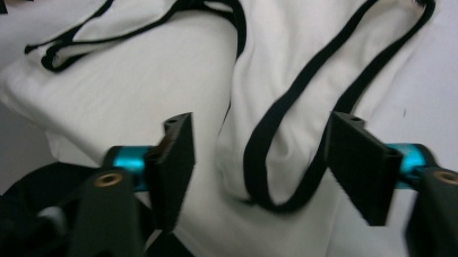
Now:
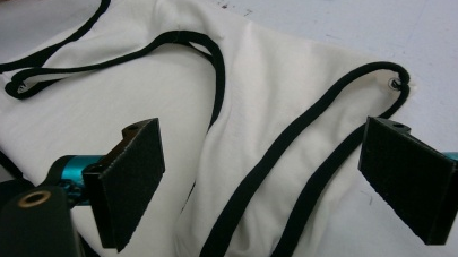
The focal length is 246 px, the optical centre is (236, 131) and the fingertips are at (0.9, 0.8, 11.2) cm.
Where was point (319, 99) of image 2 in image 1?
[340, 30]
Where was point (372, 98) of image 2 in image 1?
[396, 19]
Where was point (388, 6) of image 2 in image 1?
out of view
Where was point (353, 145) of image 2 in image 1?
[379, 65]
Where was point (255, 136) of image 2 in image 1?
[280, 70]
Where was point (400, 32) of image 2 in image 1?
out of view
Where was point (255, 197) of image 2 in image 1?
[286, 117]
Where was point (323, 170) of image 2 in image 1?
[351, 91]
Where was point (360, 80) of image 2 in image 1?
[380, 5]
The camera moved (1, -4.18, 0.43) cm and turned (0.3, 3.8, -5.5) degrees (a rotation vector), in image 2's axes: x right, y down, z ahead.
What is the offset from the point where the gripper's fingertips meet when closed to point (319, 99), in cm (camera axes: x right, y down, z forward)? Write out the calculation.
In image 1: (340, 30)
Lens distortion: small
Corrected for the turn = (340, 30) rotated by (-0.3, -3.8, 5.5) degrees = (330, 43)
Shift in y = 43 - 99 = -56 px
Pixels from centre = 43 - 131 = -88 px
Depth = (focal length × move down - pixels from centre × move ahead) / shift = (246 × (-4.18) - (-88) × 0.43) / (-56) = (-1028.28 - (-37.84)) / (-56) = -990.44 / (-56) = 17.7 cm
Right of the camera = (x - centre x) × depth / focal length = (319 - 236) × 17.7 / 246 = 6.0 cm
Down from the camera = (y - centre y) × depth / focal length = (99 - 131) × 17.7 / 246 = -2.3 cm
Offset = (right, down, depth) - fingertips = (6.0, -2.3, 17.7) - (0.9, 0.8, 11.2) = (5.1, -3.1, 6.5) cm
Between the fingers? no
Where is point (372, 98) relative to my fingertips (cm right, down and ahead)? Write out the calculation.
In image 1: (396, 19)
Lens distortion: small
Corrected for the turn = (396, 19) rotated by (-0.3, -3.8, 5.5) degrees = (383, 39)
Shift in y = 39 - 98 = -59 px
Pixels from centre = 39 - 131 = -92 px
Depth = (focal length × move down - pixels from centre × move ahead) / shift = (246 × (-4.18) - (-92) × 0.43) / (-59) = (-1028.28 - (-39.56)) / (-59) = -988.72 / (-59) = 16.8 cm
Right of the camera = (x - centre x) × depth / focal length = (372 - 236) × 16.8 / 246 = 9.3 cm
Down from the camera = (y - centre y) × depth / focal length = (98 - 131) × 16.8 / 246 = -2.3 cm
Offset = (right, down, depth) - fingertips = (9.3, -2.3, 16.8) - (0.9, 0.8, 11.2) = (8.4, -3.1, 5.6) cm
Between the fingers? no
